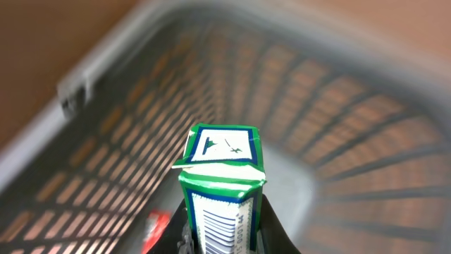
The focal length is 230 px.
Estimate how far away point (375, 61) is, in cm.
17.9
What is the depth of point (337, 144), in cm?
28.8
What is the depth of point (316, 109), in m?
0.264
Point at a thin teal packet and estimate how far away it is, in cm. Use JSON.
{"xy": [221, 177], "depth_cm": 6.2}
